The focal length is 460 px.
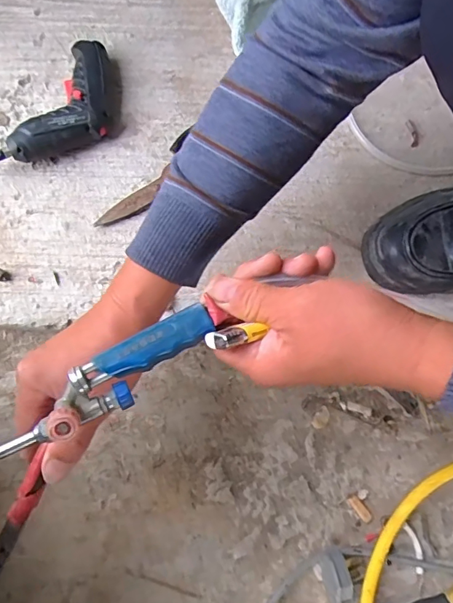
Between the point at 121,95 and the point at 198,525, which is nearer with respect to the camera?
the point at 198,525

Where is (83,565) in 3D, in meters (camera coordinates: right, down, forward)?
(-0.138, 0.253, 0.447)

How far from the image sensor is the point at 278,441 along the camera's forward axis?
0.50 metres

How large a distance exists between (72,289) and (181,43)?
13.86 inches

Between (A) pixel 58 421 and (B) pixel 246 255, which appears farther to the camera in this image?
(B) pixel 246 255

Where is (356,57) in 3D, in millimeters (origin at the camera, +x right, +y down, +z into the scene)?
(87, -164, 308)

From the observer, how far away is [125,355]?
283 millimetres

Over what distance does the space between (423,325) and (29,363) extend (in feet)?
0.87

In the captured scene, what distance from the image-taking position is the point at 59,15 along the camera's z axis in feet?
1.93

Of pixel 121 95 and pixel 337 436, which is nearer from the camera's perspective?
pixel 337 436

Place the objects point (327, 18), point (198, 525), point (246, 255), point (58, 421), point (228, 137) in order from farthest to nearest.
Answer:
1. point (246, 255)
2. point (198, 525)
3. point (228, 137)
4. point (327, 18)
5. point (58, 421)

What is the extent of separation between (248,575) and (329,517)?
3.83 inches

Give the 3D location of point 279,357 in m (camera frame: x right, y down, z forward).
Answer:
(0.031, 0.033, 0.277)

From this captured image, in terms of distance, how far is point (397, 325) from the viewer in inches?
10.06

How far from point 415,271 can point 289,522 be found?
0.924 feet

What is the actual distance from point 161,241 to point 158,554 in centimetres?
31.4

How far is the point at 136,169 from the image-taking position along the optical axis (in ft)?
1.75

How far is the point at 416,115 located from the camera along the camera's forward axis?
1.908 ft

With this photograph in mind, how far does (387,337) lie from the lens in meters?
0.25

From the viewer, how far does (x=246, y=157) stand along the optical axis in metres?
0.33

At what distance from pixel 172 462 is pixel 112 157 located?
1.152ft

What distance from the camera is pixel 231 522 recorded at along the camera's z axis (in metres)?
0.47

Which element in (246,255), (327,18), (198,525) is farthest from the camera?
(246,255)
